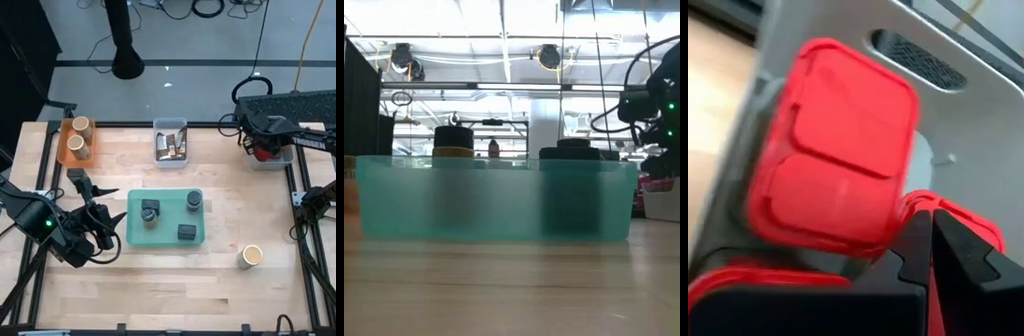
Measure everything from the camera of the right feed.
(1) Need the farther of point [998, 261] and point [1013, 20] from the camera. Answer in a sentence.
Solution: Between point [998, 261] and point [1013, 20], the more distant from the lens is point [1013, 20].
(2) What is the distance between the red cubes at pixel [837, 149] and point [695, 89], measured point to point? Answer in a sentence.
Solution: The 3D distance between the red cubes at pixel [837, 149] and point [695, 89] comes to 10.2 cm.
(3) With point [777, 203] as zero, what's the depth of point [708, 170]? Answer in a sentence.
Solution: Subtracting the depth of point [777, 203] from that of point [708, 170] gives 7.1 cm.
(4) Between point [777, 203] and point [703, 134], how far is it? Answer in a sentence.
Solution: The Euclidean distance from point [703, 134] to point [777, 203] measures 9.2 cm.
